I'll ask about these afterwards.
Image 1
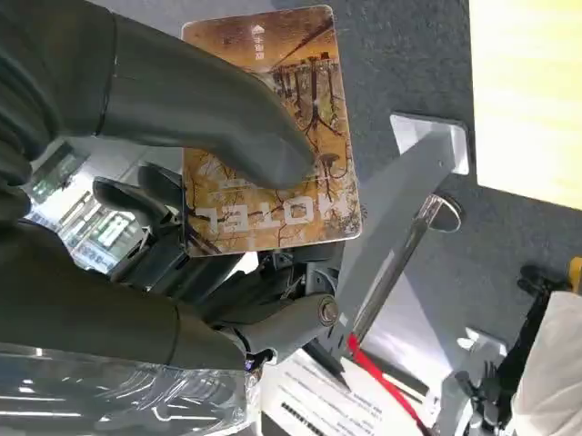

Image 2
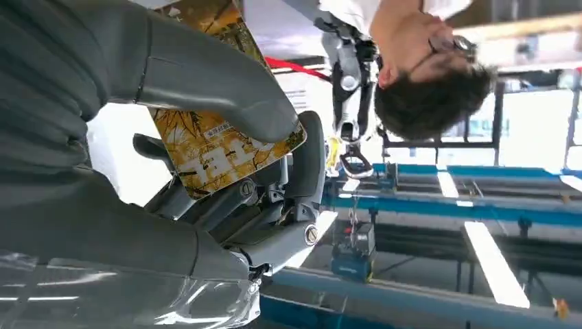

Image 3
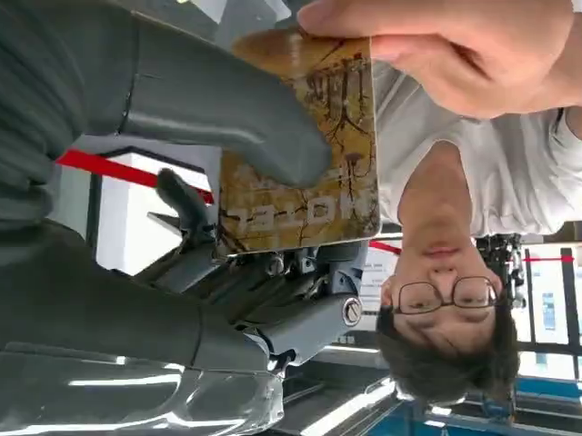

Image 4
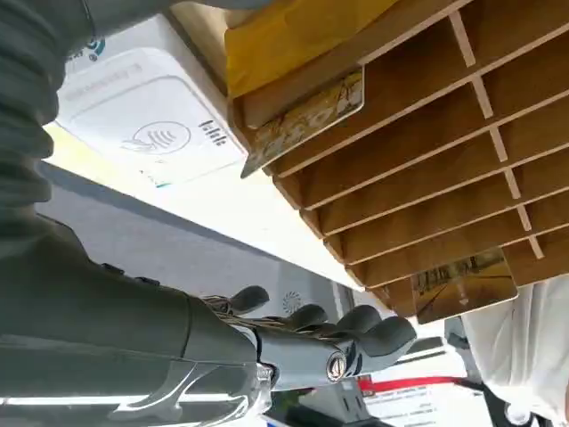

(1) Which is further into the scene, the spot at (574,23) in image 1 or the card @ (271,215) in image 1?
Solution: The farther one is the spot at (574,23) in image 1.
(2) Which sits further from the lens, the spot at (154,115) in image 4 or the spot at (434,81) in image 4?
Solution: That would be the spot at (154,115) in image 4.
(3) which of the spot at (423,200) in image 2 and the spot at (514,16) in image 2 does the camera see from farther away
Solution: It's the spot at (423,200) in image 2.
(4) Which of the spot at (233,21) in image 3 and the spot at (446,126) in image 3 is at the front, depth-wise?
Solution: It's the spot at (446,126) in image 3.
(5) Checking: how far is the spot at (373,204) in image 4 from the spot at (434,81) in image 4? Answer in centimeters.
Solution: Looks like 7.0 cm.
